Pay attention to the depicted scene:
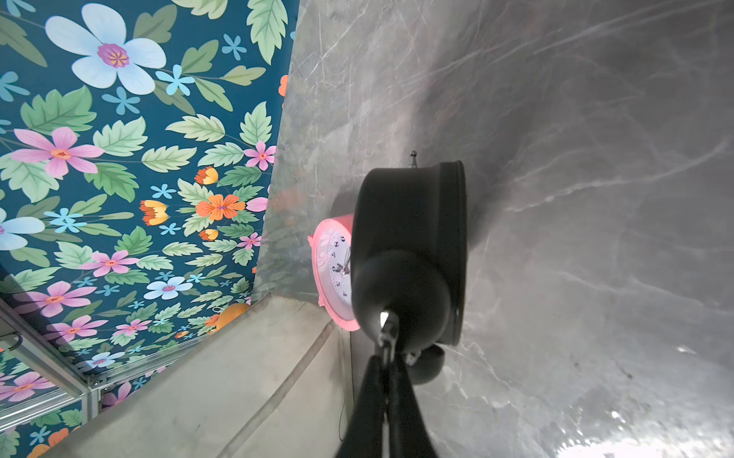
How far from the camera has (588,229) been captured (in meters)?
0.128

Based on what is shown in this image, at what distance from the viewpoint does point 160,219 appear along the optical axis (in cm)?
45.7

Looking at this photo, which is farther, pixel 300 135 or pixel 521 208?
pixel 300 135

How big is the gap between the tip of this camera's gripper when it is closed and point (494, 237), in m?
0.110

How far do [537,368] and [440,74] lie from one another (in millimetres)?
190

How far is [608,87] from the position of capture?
0.115 metres

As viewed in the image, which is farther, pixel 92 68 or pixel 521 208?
pixel 92 68

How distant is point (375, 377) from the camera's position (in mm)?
83

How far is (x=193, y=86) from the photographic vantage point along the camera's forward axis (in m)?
0.334

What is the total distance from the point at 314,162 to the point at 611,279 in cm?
31.1

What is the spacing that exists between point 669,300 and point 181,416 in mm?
344

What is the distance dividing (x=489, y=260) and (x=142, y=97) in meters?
0.430

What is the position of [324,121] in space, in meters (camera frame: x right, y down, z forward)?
(-0.065, -0.114, 0.308)

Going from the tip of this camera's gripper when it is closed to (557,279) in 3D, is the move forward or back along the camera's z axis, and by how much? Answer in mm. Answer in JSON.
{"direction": "forward", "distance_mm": 47}

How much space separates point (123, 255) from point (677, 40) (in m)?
0.716

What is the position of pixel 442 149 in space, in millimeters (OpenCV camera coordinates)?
(46, -50, 187)

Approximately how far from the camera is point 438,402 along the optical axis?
228 millimetres

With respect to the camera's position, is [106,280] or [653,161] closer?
[653,161]

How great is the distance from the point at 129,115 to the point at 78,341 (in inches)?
23.40

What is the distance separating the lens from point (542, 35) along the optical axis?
13.2cm

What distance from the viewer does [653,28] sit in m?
0.103

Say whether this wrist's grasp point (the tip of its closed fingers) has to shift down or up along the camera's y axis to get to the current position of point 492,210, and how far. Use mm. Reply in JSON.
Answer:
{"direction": "up", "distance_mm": 58}

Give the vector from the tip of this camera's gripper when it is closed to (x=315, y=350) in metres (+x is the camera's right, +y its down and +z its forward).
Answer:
(-0.073, 0.088, 0.203)

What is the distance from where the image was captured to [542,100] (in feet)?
0.444

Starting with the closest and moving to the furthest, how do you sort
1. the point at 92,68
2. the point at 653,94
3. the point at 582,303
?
the point at 653,94 → the point at 582,303 → the point at 92,68

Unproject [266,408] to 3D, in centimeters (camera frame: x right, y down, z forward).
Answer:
(-10.4, 16.0, 23.7)

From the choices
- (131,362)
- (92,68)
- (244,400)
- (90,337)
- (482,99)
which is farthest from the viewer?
(131,362)
